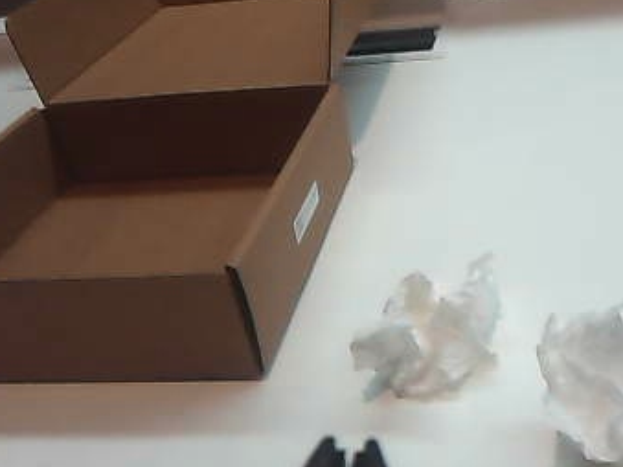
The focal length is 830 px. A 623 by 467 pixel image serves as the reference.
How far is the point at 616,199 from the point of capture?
0.44m

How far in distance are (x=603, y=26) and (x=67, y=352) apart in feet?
1.51

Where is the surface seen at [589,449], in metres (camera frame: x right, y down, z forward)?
(0.095, 0.074, 0.286)

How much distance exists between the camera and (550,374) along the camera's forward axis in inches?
12.29

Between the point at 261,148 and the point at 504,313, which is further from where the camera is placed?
the point at 261,148

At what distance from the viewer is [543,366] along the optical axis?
322 mm

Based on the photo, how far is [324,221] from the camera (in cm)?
47.0

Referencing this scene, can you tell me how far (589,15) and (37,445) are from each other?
0.51 meters

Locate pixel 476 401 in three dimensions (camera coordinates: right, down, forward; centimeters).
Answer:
(6.8, 7.0, 34.9)

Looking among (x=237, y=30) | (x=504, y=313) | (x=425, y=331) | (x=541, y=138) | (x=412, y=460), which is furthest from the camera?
(x=237, y=30)

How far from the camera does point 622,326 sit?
0.956 ft

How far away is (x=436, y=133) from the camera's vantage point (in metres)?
0.55

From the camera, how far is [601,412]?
291 millimetres

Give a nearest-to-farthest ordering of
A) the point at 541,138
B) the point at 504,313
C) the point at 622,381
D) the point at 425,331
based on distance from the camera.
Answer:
1. the point at 622,381
2. the point at 425,331
3. the point at 504,313
4. the point at 541,138

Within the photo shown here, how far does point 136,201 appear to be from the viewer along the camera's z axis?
1.813ft

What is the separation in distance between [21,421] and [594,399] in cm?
25.6

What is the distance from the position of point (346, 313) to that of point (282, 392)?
2.12 inches

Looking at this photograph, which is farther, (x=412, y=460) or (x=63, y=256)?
(x=63, y=256)

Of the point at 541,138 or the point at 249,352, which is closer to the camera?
the point at 249,352

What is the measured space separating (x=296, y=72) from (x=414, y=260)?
0.16 m

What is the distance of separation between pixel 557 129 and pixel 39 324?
12.38 inches

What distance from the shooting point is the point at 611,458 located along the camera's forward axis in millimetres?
285

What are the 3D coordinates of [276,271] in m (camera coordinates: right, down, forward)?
(-0.016, 0.017, 0.399)
